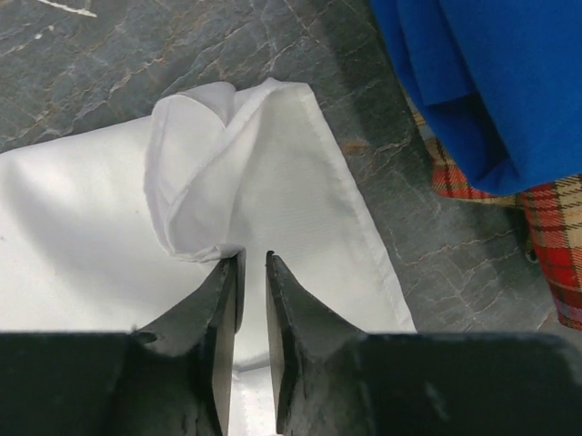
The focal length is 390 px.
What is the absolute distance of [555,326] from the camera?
0.684 ft

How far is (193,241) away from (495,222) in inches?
5.82

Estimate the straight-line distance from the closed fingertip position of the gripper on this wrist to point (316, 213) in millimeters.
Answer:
51

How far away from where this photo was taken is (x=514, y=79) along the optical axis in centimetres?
11.4

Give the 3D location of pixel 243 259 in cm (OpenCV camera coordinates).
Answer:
(-2.2, 1.8, 17.4)

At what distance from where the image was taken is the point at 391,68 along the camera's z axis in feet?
0.644

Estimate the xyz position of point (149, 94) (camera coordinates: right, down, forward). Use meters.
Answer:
(-0.066, -0.058, 0.178)

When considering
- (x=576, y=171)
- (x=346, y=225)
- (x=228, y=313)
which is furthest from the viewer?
(x=346, y=225)

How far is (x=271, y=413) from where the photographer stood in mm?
176

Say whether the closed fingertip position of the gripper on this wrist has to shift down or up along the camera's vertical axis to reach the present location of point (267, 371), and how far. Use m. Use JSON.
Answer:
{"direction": "down", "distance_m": 0.052}

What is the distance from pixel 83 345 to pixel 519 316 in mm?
221

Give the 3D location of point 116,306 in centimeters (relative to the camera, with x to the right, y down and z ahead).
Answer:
(-7.8, 4.0, 16.9)

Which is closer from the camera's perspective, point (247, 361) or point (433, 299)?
point (247, 361)

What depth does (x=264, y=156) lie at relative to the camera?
18.1cm

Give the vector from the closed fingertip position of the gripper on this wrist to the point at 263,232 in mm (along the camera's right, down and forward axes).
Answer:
(2, -10, 34)

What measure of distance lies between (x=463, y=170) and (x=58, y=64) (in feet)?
0.585

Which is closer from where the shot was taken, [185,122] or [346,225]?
[185,122]

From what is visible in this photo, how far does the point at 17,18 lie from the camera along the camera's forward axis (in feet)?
0.556

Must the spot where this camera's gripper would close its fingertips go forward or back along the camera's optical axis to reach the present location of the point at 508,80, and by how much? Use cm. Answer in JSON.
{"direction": "back", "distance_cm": 3.4}

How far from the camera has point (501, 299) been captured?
8.04 inches

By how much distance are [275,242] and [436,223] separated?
8.0 centimetres

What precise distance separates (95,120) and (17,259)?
0.071 meters

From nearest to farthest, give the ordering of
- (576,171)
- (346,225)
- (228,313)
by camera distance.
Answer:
(228,313), (576,171), (346,225)

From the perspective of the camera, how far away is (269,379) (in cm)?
17.7

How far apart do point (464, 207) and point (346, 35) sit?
102 mm

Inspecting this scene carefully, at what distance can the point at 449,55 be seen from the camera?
0.130 metres

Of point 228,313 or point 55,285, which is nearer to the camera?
point 228,313
